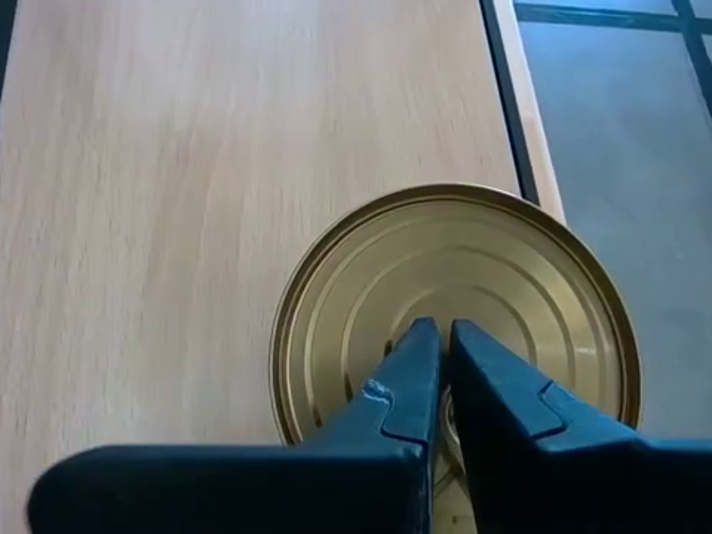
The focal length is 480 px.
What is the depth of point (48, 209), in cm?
18.0
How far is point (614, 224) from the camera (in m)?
1.218
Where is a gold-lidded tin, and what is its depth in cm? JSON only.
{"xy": [447, 252], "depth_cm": 11.8}
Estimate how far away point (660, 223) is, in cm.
124.2
